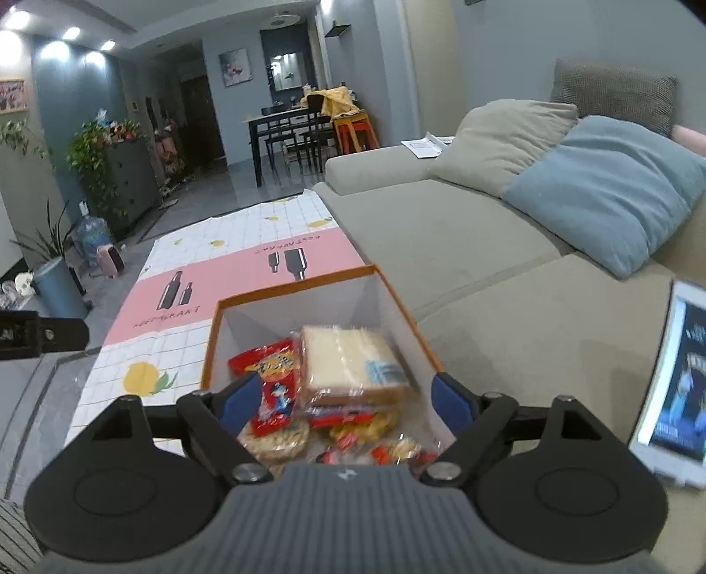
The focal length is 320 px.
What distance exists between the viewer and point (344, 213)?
0.92 meters

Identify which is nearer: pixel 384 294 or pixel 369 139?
pixel 384 294

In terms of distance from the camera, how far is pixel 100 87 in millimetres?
2378

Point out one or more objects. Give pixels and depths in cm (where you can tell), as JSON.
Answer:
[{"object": "blue cushion", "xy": [618, 190], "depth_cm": 47.3}, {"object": "orange box", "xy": [399, 305], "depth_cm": 34.3}, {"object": "lit tablet", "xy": [673, 384]}, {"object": "beige sofa", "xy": [463, 239], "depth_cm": 67.5}, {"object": "red snack packet", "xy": [272, 375], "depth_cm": 34.4}]

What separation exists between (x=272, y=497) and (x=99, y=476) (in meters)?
0.04

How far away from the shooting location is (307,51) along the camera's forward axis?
4.16 m

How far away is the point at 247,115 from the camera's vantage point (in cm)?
437.2

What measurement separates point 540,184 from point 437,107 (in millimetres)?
2211

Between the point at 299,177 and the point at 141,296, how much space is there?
2.93 meters

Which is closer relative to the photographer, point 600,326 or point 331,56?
point 600,326

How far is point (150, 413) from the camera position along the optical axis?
78 millimetres

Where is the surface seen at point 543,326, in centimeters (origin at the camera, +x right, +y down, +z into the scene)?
(28.7, 4.0, 41.7)

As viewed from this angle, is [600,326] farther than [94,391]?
No

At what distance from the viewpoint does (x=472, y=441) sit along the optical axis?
0.07 metres

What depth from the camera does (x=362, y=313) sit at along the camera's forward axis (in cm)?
45.6

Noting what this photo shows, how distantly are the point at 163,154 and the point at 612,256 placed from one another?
5649 mm

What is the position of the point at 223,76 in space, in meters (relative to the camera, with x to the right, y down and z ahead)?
(-1.862, -3.391, 3.968)

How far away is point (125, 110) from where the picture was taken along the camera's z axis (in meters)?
3.10
